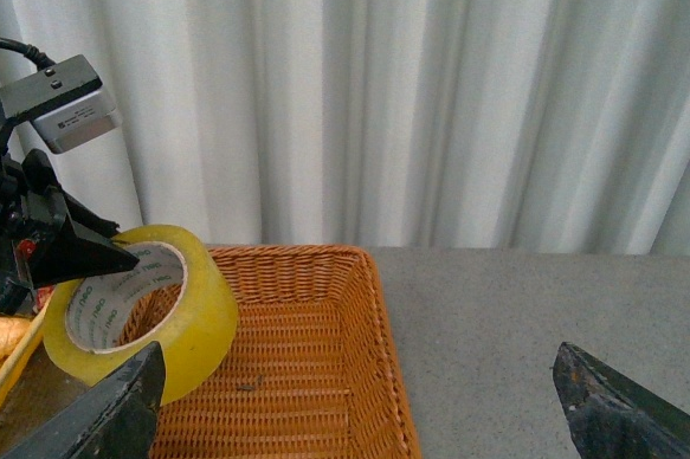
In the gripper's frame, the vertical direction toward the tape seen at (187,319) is down.
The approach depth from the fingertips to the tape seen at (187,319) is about 13.8 cm.
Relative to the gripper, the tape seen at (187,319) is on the left.
